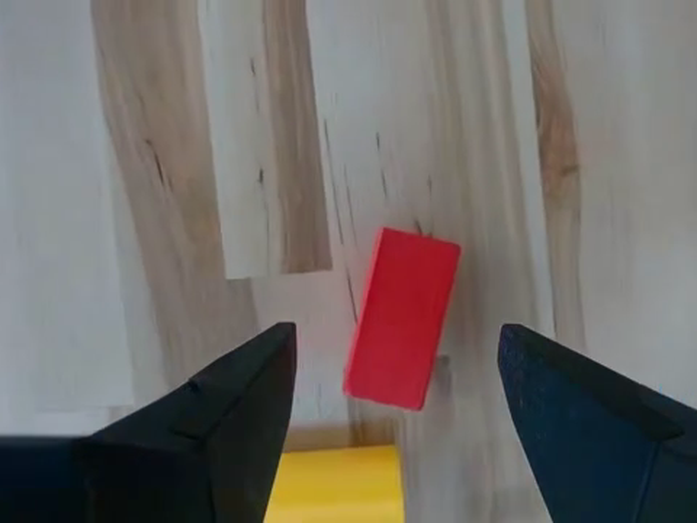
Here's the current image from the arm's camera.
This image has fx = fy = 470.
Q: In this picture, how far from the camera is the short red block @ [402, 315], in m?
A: about 0.16 m
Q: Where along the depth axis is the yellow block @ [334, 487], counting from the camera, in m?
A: about 0.17 m
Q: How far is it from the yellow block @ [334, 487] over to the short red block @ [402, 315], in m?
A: about 0.07 m
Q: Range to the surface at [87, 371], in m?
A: about 0.20 m
